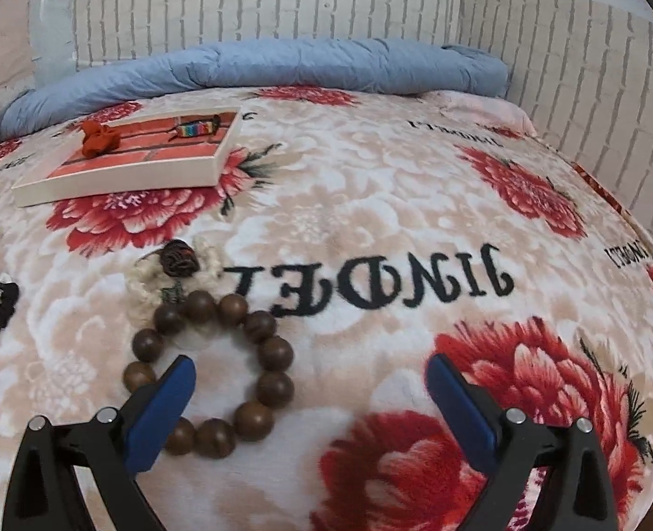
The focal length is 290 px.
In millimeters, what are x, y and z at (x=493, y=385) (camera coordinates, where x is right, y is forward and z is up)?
(102, 141, -71)

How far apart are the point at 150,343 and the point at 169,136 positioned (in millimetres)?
398

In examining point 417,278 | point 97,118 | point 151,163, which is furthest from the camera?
point 97,118

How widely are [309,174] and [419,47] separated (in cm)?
82.6

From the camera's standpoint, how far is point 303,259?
0.705 ft

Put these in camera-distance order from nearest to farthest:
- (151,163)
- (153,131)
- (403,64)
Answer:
(151,163) < (153,131) < (403,64)

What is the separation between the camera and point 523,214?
322mm

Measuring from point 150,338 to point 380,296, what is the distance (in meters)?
0.145

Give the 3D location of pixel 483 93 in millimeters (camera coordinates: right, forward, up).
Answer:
(547, 746, 589)

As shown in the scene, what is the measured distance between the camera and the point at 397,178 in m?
0.325

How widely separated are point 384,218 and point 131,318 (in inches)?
8.83

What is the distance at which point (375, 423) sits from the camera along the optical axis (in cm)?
12.4

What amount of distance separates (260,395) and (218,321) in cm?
5.7

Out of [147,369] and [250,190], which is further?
[250,190]

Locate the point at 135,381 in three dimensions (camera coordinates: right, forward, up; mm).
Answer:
(-95, 112, -58)

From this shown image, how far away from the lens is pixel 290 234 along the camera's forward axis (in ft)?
0.775

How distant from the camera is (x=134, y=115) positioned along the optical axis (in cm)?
50.8

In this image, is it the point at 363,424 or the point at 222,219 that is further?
the point at 222,219

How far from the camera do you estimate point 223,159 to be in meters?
0.298

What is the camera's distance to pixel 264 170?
0.318 m

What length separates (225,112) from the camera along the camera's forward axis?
1.383 feet

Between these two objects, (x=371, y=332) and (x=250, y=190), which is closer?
(x=371, y=332)

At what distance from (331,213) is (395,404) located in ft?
0.580
